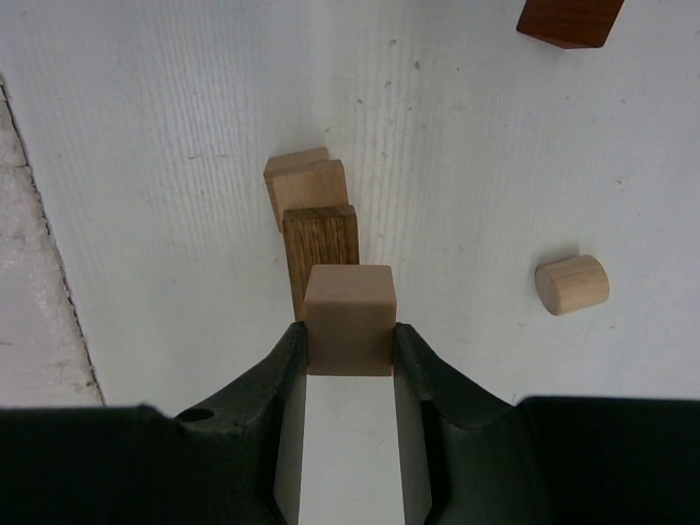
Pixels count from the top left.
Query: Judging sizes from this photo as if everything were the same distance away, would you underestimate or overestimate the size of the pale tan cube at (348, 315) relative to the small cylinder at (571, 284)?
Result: overestimate
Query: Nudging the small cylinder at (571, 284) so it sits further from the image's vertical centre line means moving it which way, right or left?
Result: right
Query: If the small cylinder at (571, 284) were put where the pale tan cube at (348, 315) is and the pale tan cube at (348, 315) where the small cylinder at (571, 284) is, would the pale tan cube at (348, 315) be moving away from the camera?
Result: yes
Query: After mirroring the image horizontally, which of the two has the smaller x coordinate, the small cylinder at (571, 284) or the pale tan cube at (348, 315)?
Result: the small cylinder
